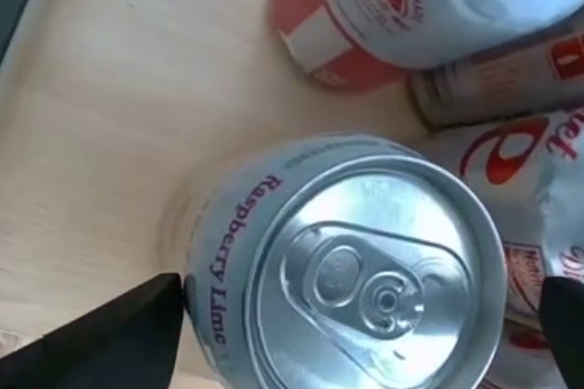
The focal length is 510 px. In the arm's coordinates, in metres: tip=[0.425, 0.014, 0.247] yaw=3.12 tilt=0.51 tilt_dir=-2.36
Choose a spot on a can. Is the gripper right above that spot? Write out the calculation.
Can: at (355, 294)
Going straight down, the gripper lands at: (375, 293)
Offset right in the picture ~ -0.010 m
Offset up in the picture ~ 0.002 m
Picture right, in the arm's axes = (cos(yaw), sin(yaw)) = (cos(3.12), sin(3.12)) = (-1.000, 0.022)
Picture up, in the arm's axes = (-sin(yaw), cos(yaw)) = (-0.022, -1.000)
Move = offset right * picture right + offset up * picture up = -0.010 * (-1.000, 0.022) + 0.002 * (-0.022, -1.000) = (0.010, -0.002) m
New position = tip + move = (0.425, 0.014) + (0.010, -0.002) = (0.435, 0.012) m
Distance to move = sqrt(0.010**2 + (-0.002)**2) = 0.010 m
Lined up (within 0.02 m)? 0.010 < 0.02, so yes
